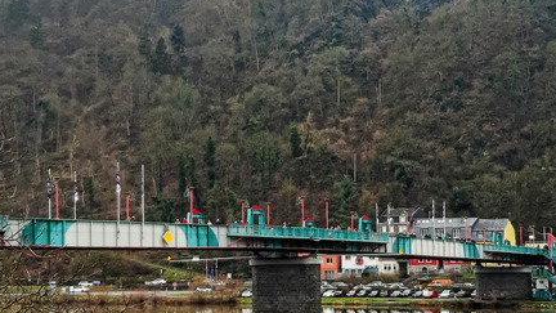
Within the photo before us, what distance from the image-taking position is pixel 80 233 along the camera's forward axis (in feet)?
223

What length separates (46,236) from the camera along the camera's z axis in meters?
65.3

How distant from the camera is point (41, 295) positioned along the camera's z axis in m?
25.2

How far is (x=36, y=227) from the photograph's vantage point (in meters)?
65.6

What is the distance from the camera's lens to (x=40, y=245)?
65.3 meters
